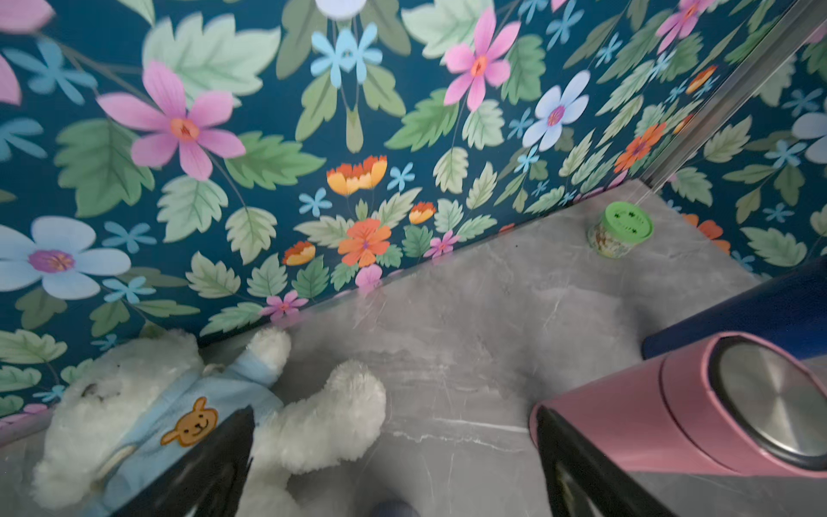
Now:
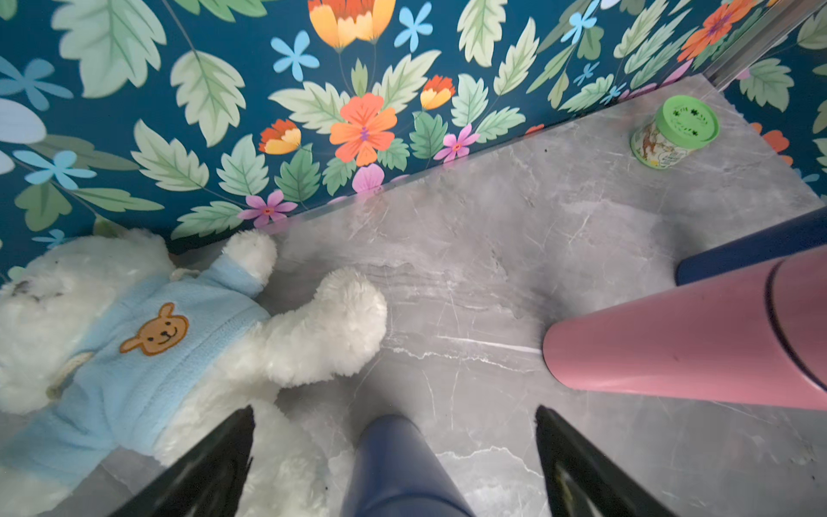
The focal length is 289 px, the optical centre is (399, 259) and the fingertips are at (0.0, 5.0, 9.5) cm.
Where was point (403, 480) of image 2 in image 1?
out of view
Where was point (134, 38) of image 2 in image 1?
[207, 205]
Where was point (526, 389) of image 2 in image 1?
[518, 469]
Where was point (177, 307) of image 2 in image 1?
[208, 401]
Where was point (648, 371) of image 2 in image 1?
[626, 446]
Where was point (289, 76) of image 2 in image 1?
[309, 214]
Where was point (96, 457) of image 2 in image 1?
out of view
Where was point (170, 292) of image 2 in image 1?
[203, 387]
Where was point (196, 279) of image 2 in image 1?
[223, 374]
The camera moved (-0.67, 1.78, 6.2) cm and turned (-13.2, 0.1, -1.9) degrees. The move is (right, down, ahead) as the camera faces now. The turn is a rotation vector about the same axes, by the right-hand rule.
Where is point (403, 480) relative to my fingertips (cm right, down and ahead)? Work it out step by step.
In image 1: out of view, so can't triangulate
Depth: about 13.9 cm
Right of the camera: about 0.2 cm
Down from the camera: about 10.0 cm
From the fingertips = (right, down, depth) - fingertips = (0.2, 10.0, 13.9) - (0.0, 5.0, 9.5) = (0.2, 5.0, 4.4) cm
Between the fingers? no
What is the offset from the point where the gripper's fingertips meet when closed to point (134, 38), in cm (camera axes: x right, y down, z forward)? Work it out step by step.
In image 1: (207, 205)
Lens distortion: small, but non-square pixels can throw off triangulation
Depth: about 17.3 cm
Right of the camera: about -15.9 cm
Down from the camera: about -12.4 cm
From the fingertips = (right, down, depth) - fingertips = (-15.9, -12.4, 17.3) - (0.0, 5.0, 9.5) = (-15.9, -17.4, 7.8) cm
Between the fingers? no
